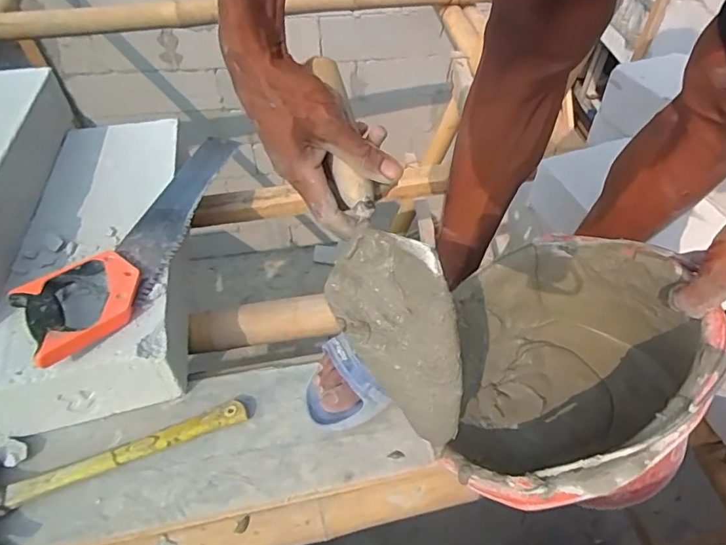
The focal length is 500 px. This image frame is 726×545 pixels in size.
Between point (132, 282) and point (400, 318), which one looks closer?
point (400, 318)

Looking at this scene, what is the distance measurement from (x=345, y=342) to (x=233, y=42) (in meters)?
0.402

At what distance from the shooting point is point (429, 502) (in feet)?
1.924

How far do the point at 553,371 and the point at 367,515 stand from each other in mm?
273

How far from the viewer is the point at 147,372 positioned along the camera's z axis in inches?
23.97

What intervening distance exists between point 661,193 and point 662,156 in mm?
41

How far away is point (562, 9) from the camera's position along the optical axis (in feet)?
1.158

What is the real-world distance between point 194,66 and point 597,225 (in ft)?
6.307

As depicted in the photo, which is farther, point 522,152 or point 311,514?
point 311,514

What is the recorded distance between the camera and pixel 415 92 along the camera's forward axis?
220.6 centimetres

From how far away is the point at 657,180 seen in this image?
45.9 cm

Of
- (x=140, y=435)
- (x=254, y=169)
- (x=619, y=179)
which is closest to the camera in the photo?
(x=619, y=179)

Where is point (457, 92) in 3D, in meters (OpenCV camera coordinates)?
(0.237, -0.448, 1.187)

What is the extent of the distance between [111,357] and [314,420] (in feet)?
0.779

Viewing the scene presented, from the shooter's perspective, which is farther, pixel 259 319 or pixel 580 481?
pixel 259 319

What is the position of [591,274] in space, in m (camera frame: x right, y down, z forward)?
(0.221, 0.002, 0.457)

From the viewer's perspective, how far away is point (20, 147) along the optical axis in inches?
30.83

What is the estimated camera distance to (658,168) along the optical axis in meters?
0.449

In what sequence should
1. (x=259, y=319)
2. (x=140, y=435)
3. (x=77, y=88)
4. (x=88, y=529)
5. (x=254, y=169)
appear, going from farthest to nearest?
(x=254, y=169) > (x=77, y=88) > (x=259, y=319) > (x=140, y=435) > (x=88, y=529)

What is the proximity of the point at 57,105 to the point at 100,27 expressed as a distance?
2.006ft

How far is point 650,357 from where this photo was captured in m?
0.469

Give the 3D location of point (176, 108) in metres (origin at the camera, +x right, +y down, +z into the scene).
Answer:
(-0.778, -0.701, 2.143)

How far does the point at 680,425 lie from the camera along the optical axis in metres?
0.303
